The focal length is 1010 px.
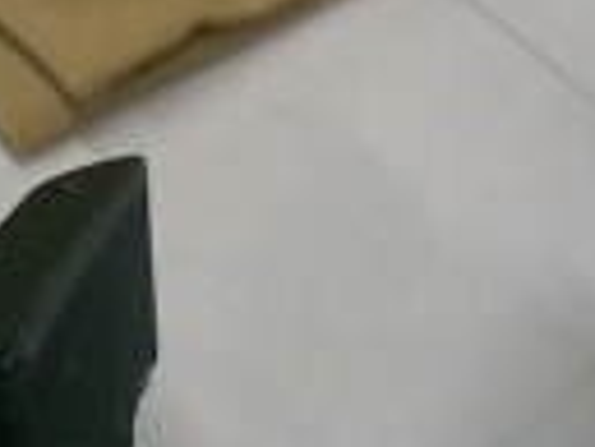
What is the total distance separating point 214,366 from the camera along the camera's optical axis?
0.147 metres

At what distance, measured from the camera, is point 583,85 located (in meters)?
0.152

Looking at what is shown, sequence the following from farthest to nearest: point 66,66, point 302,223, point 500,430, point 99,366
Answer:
point 66,66, point 302,223, point 500,430, point 99,366

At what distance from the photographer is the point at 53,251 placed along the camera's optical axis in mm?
82

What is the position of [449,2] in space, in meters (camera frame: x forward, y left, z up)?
(0.164, -0.026, 0.037)

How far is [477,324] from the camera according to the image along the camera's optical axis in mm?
140

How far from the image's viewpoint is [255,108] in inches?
6.46

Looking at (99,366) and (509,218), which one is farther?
(509,218)

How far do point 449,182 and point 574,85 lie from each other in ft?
0.083

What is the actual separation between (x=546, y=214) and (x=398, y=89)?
3.2cm

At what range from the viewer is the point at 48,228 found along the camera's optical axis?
0.086 meters

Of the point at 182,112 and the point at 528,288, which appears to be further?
the point at 182,112

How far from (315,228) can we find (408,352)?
0.080 ft

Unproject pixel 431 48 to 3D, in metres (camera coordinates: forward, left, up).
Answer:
(0.161, -0.022, 0.029)

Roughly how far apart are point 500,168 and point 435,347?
0.029 m

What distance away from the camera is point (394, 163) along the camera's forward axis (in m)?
0.154

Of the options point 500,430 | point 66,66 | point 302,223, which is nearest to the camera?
point 500,430

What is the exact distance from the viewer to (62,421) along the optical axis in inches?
2.96

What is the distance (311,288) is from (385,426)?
2.4 centimetres

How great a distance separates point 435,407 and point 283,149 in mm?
48

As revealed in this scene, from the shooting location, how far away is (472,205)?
14.8 centimetres

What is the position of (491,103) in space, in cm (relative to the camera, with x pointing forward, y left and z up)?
(15.4, -3.0, 1.9)

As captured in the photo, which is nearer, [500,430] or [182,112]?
[500,430]
